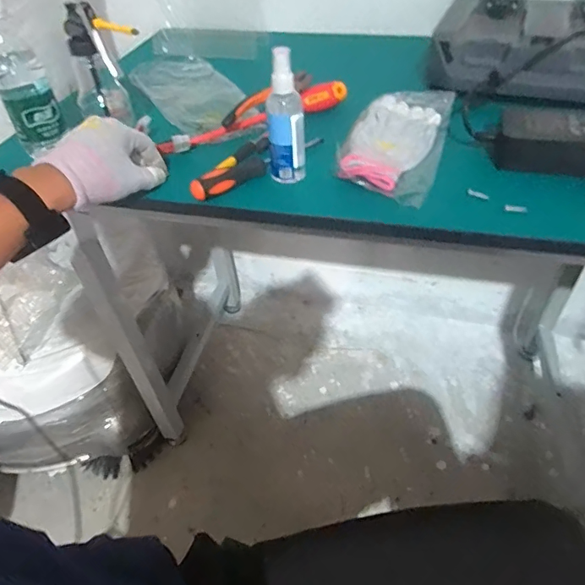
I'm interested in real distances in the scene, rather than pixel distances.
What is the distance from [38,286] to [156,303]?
0.935 ft

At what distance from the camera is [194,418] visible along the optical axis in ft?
3.807

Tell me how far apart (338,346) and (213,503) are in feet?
1.634

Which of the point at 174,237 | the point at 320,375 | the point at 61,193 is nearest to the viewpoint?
the point at 61,193

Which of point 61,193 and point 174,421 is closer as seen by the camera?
point 61,193

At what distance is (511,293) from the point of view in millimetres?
1210

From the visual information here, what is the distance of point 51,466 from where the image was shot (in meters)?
1.012

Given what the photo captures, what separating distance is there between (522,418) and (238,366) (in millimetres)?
702

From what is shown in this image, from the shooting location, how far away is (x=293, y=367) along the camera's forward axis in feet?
4.081

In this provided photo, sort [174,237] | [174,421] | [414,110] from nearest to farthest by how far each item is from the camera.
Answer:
[414,110] → [174,421] → [174,237]

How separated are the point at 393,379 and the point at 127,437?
64.8 cm

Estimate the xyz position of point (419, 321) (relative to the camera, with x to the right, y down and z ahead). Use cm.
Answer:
(35.9, 8.2, 134.0)

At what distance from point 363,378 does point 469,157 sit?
2.501 feet

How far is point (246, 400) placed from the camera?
1182mm

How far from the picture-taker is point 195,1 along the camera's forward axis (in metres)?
0.946

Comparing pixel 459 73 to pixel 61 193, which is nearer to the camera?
pixel 61 193

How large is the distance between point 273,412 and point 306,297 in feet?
1.236

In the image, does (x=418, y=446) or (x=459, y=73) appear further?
(x=418, y=446)

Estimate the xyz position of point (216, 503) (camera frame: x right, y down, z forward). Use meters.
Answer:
(-0.165, 0.459, 1.035)

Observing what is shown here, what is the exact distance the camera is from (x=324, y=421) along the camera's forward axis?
113.6 centimetres

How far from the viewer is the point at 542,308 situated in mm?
1127

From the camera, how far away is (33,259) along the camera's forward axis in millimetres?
797

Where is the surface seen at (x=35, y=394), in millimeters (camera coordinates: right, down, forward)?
(-499, 197, 921)
